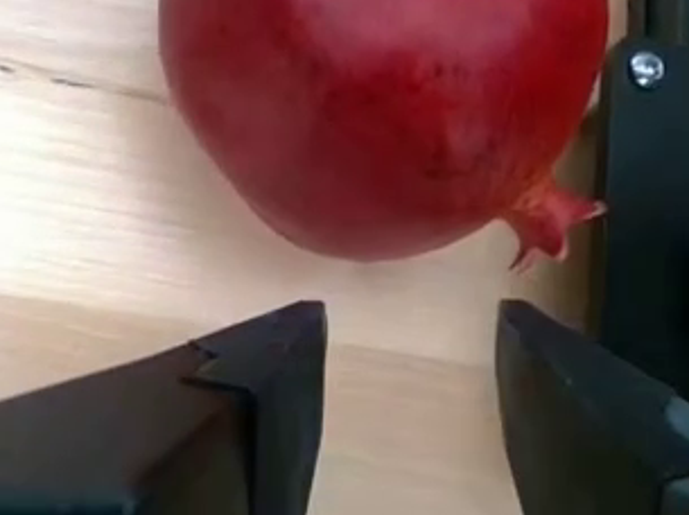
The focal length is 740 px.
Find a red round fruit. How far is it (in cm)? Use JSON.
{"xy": [385, 25], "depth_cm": 10.3}
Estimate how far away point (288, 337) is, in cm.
8.4
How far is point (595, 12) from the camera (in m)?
0.119
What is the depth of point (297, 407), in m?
0.083
